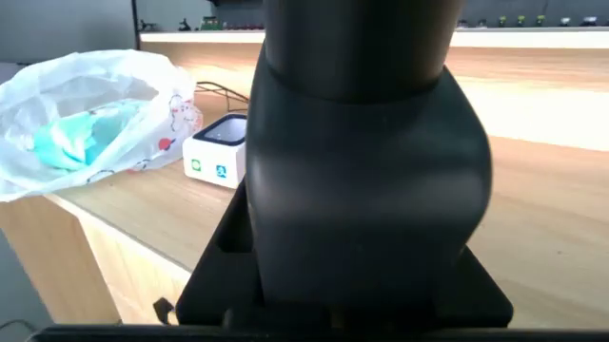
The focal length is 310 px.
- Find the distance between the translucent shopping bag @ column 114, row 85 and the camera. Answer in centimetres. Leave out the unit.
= 60.0
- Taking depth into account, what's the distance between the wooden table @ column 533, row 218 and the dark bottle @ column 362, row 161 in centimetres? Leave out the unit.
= 39.5
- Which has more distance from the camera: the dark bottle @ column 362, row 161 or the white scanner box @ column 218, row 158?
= white scanner box
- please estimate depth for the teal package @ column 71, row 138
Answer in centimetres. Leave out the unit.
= 46.6
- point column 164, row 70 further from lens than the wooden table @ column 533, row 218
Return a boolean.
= true
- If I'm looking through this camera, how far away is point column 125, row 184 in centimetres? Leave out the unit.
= 46.5
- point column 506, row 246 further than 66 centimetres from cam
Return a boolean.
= false
